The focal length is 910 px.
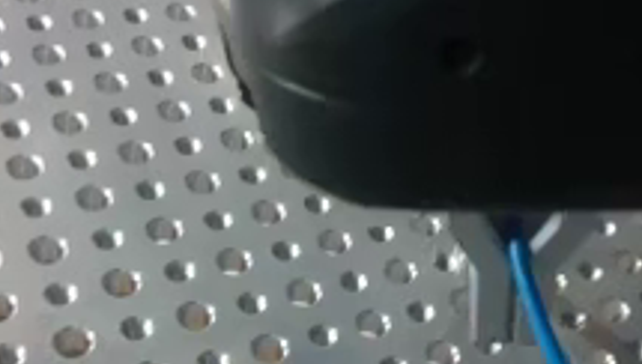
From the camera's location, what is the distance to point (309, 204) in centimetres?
26.3

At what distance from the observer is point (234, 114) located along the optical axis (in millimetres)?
280

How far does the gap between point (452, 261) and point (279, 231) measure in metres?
0.049

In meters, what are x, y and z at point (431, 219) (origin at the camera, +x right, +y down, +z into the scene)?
(0.032, 0.011, 0.265)

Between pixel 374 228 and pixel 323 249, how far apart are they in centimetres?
1.7

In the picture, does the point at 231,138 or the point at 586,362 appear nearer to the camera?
the point at 586,362

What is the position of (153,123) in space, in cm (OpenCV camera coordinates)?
(-4.7, -1.6, 27.2)

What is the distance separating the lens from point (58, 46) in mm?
288

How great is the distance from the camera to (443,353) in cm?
23.5

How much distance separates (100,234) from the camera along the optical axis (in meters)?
0.245

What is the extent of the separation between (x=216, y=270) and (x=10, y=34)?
0.334ft

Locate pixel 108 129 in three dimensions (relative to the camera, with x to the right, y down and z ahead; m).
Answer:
(-0.059, -0.014, 0.268)

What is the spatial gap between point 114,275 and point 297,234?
49 millimetres

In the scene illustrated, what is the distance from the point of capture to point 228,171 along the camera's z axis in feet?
0.867

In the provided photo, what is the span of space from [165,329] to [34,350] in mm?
29

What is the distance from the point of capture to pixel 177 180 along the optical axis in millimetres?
259

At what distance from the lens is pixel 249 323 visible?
231 millimetres

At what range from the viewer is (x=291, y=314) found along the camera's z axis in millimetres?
234

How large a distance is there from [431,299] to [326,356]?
0.035 meters

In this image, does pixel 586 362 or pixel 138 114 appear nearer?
pixel 586 362
